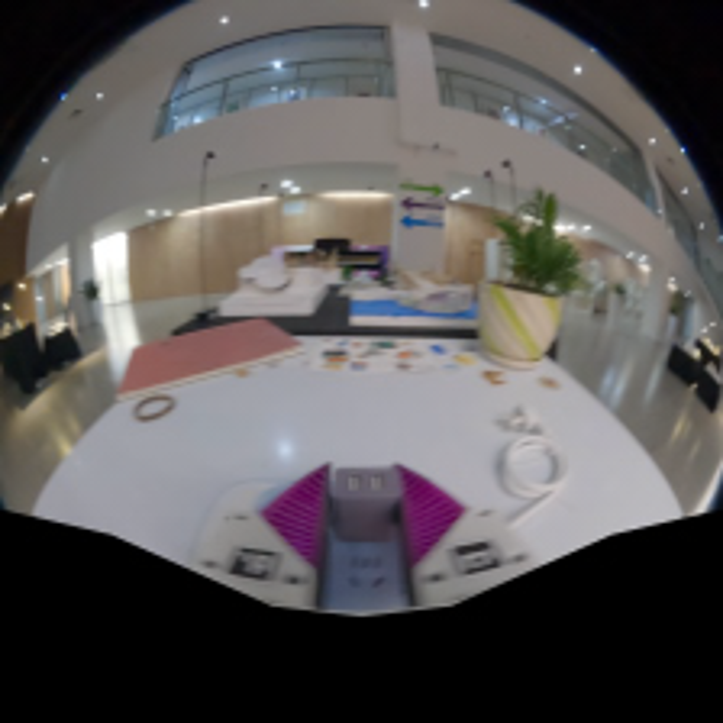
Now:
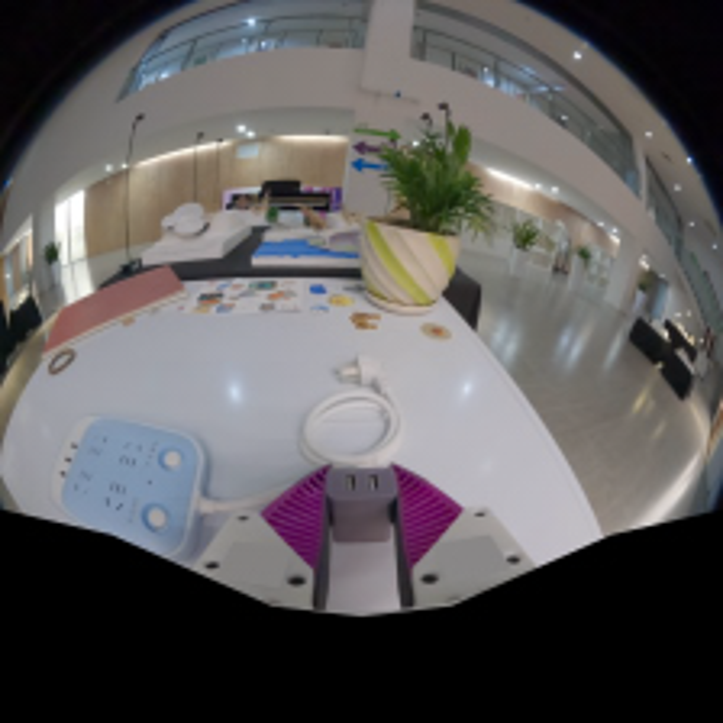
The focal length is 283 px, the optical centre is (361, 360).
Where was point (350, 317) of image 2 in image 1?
[481, 374]
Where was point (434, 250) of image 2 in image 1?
[548, 310]
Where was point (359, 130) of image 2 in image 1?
[405, 186]
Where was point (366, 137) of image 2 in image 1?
[412, 192]
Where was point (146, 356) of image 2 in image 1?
[292, 411]
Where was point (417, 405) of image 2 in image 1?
[565, 443]
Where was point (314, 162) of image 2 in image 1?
[359, 220]
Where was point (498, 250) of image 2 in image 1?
hidden
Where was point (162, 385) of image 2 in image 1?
[333, 443]
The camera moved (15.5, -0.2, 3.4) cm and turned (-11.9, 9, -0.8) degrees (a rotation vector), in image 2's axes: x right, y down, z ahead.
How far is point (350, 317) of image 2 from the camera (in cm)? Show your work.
Same point in image 1: (481, 374)
Lens distortion: too large to triangulate
Depth by eye ≈ 45.9 cm
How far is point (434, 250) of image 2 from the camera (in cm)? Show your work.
Same point in image 1: (548, 310)
Lens distortion: too large to triangulate
Depth by eye ≈ 39.8 cm
